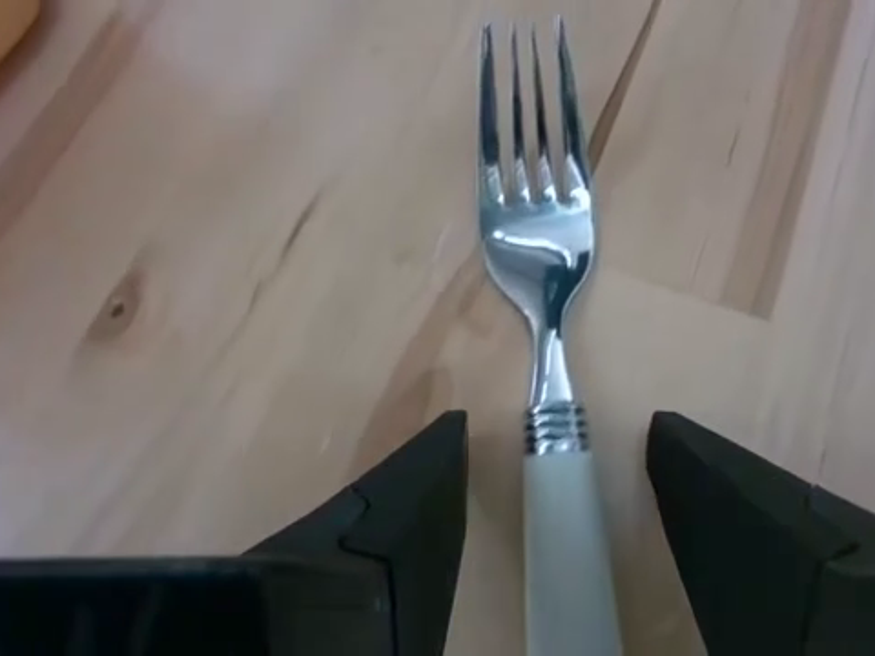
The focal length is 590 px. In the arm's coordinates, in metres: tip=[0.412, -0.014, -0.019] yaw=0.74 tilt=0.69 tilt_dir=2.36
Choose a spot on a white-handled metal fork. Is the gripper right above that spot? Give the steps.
White-handled metal fork: at (551, 347)
Spot straight below the gripper: (564, 436)
Gap right in the image ≈ -0.002 m
Gap up in the image ≈ 0.013 m
Image right, in the arm's axes = (cos(yaw), sin(yaw)) = (cos(0.74), sin(0.74)) = (0.738, 0.674)
Image up, in the arm's axes = (-sin(yaw), cos(yaw)) = (-0.674, 0.738)
Move = gap right * image right + gap up * image up = -0.002 * (0.738, 0.674) + 0.013 * (-0.674, 0.738) = (-0.010, 0.008) m
New position = tip + move = (0.412, -0.014) + (-0.010, 0.008) = (0.402, -0.006) m
Distance to move = sqrt((-0.010)^2 + 0.008^2) = 0.013 m
Lined up (within 0.02 m)? 0.013 < 0.02, so yes
